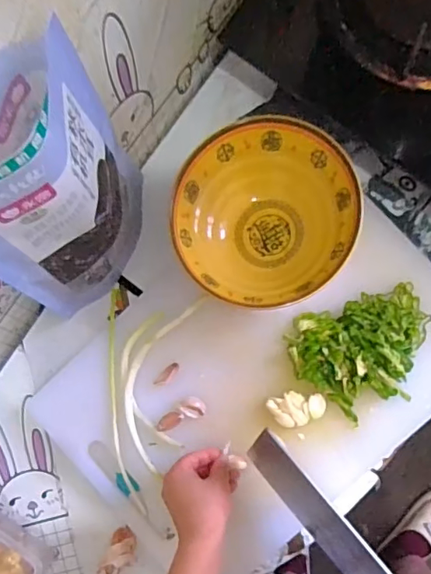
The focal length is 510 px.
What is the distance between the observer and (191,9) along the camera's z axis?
1.981 feet

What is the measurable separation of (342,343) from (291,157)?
0.201m

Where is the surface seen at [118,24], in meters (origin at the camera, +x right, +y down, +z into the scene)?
(-0.085, -0.215, 0.518)

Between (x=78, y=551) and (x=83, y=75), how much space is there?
494mm

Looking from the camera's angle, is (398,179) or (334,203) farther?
(398,179)

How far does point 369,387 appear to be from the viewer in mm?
551

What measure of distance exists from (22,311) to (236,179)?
0.960 ft

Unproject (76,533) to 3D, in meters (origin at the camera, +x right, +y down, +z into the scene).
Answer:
(-0.169, 0.300, 0.564)

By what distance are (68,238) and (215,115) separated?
0.267 m

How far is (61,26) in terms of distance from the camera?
44.5cm

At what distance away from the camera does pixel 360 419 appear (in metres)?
0.550

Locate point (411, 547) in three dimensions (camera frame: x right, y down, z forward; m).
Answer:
(0.444, 0.585, 1.044)

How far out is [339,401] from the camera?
55.0cm

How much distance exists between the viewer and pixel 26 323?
0.643 meters

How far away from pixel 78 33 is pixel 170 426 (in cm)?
36.5

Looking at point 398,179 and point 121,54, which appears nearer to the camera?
point 121,54

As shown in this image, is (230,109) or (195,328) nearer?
(195,328)

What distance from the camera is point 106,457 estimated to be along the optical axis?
1.885 feet

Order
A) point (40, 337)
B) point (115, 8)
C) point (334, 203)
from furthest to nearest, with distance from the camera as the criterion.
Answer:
point (40, 337) → point (334, 203) → point (115, 8)

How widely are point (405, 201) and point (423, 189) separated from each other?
0.023 meters

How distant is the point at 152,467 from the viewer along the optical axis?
54.4cm

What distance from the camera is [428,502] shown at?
111.9 cm

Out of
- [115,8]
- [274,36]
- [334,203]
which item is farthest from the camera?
[274,36]
